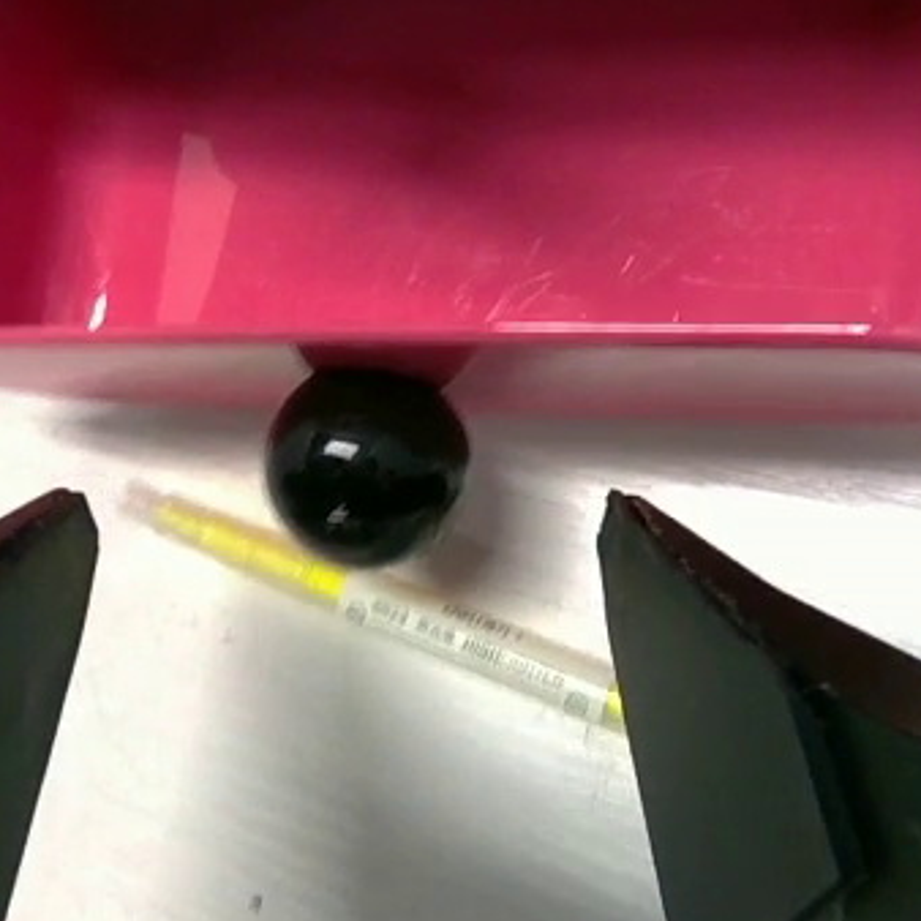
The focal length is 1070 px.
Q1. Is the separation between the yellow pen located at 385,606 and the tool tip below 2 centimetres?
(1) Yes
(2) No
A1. 2

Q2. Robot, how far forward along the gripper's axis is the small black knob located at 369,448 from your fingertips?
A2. 0.7 centimetres

